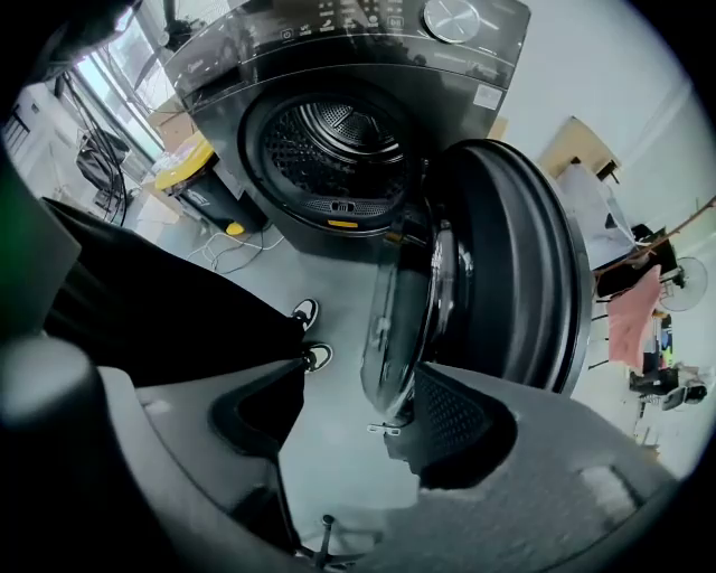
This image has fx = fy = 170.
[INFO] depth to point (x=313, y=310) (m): 0.726
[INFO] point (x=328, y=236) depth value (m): 0.601
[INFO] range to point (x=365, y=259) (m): 0.719
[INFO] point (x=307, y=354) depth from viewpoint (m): 0.682
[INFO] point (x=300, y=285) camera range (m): 0.765
